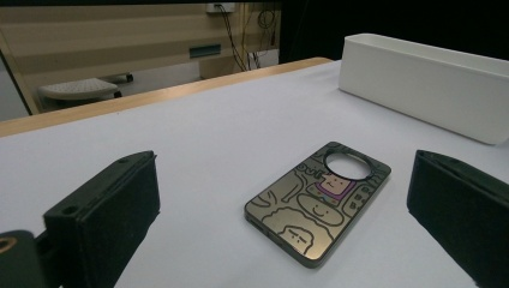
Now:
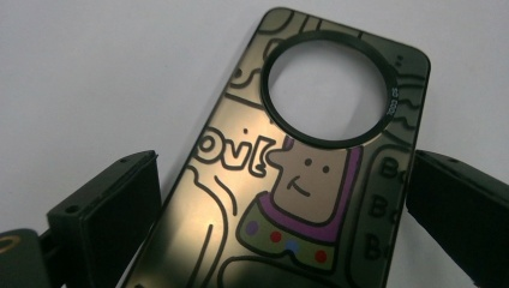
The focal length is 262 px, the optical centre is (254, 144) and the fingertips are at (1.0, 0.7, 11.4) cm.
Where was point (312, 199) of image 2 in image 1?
[334, 188]
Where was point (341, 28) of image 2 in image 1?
[358, 152]
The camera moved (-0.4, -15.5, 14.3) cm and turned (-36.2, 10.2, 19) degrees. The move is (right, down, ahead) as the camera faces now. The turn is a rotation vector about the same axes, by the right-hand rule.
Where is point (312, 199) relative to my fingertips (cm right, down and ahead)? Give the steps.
Match in image 1: (334, 188)
Lens distortion: small
Corrected for the turn = (334, 188) rotated by (36.2, -10.2, -19) degrees = (272, -8)
Disparity in y = -8 - 199 = -207 px
Pixels from centre = -8 - 144 = -152 px
Depth = (focal length * move down - pixels from centre * move ahead) / disparity = (262 * (-15.5) - (-152) * 14.3) / (-207) = (-4061 - (-2173.6)) / (-207) = -1887.4 / (-207) = 9.1 cm
Right of the camera = (x - centre x) * depth / focal length = (312 - 254) * 9.1 / 262 = 2.0 cm
Down from the camera = (y - centre y) * depth / focal length = (199 - 144) * 9.1 / 262 = 1.9 cm
From the fingertips = (right, down, depth) - fingertips = (2.0, 1.9, 9.1) - (1.0, 0.7, 11.4) = (1.0, 1.2, -2.3) cm
Between the fingers? yes
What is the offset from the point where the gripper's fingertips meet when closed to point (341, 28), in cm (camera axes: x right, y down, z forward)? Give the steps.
Match in image 1: (358, 152)
Lens distortion: small
Corrected for the turn = (358, 152) rotated by (36.2, -10.2, -19) degrees = (290, -65)
Disparity in y = -65 - 28 = -93 px
Pixels from centre = -65 - 144 = -209 px
Depth = (focal length * move down - pixels from centre * move ahead) / disparity = (262 * (-15.5) - (-209) * 14.3) / (-93) = (-4061 - (-2988.7)) / (-93) = -1072.3 / (-93) = 11.5 cm
Right of the camera = (x - centre x) * depth / focal length = (341 - 254) * 11.5 / 262 = 3.8 cm
Down from the camera = (y - centre y) * depth / focal length = (28 - 144) * 11.5 / 262 = -5.1 cm
From the fingertips = (right, down, depth) - fingertips = (3.8, -5.1, 11.5) - (1.0, 0.7, 11.4) = (2.8, -5.8, 0.1) cm
Between the fingers? no
